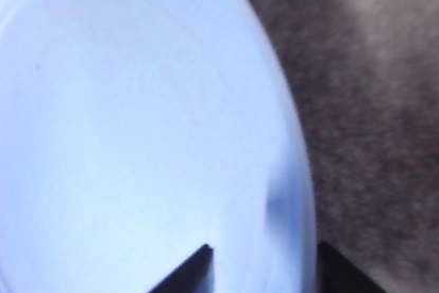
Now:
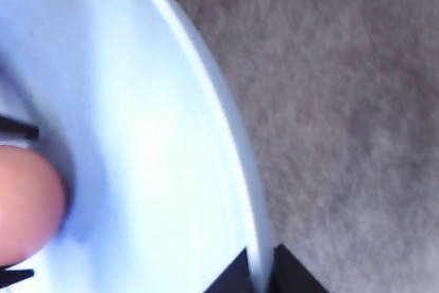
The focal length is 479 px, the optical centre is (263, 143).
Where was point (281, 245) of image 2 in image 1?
on the gripper
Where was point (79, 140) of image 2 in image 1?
out of view
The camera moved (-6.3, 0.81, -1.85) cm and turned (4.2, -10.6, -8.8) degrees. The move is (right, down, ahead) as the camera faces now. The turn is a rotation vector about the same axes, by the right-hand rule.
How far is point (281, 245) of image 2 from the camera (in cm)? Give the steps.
Match in image 1: it moves with the camera, so can't triangulate
Estimated depth ≈ 12.3 cm
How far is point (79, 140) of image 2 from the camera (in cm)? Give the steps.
Match in image 1: out of view, so can't triangulate
Estimated depth ≈ 18.5 cm
